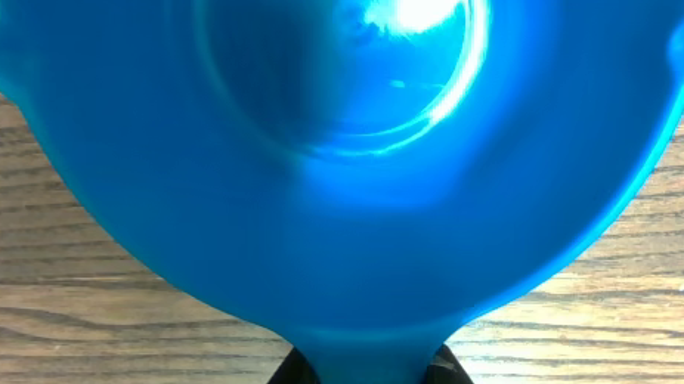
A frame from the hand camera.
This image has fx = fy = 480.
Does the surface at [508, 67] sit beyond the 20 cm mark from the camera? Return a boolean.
False
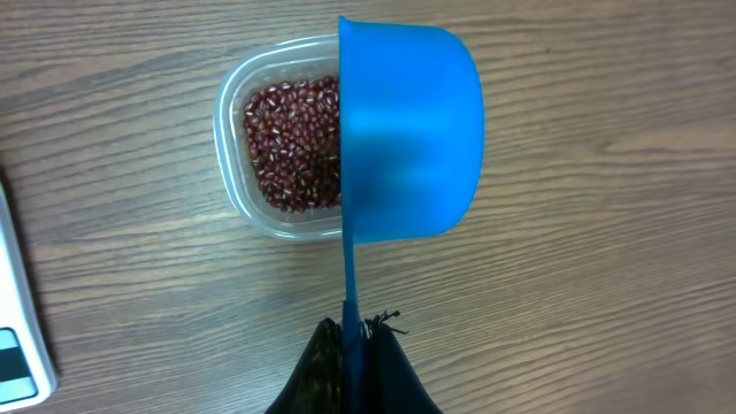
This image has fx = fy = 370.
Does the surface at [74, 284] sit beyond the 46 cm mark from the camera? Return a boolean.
False
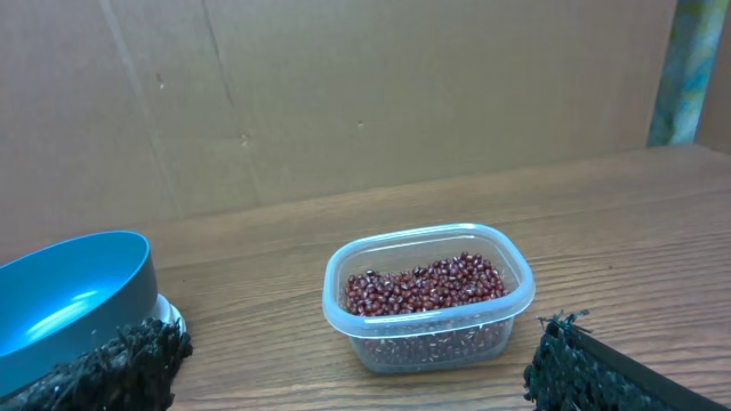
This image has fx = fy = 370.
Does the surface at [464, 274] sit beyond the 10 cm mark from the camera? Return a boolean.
True
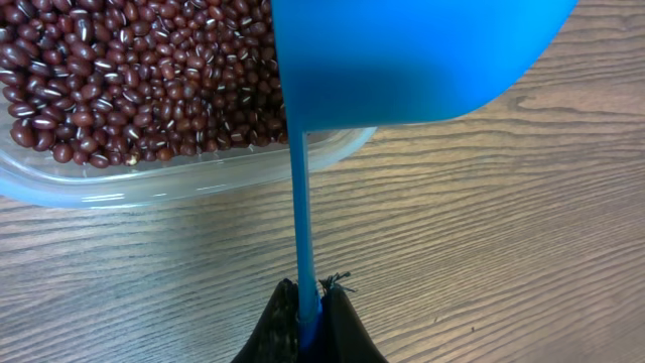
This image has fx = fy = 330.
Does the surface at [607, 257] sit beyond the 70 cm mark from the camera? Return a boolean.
False
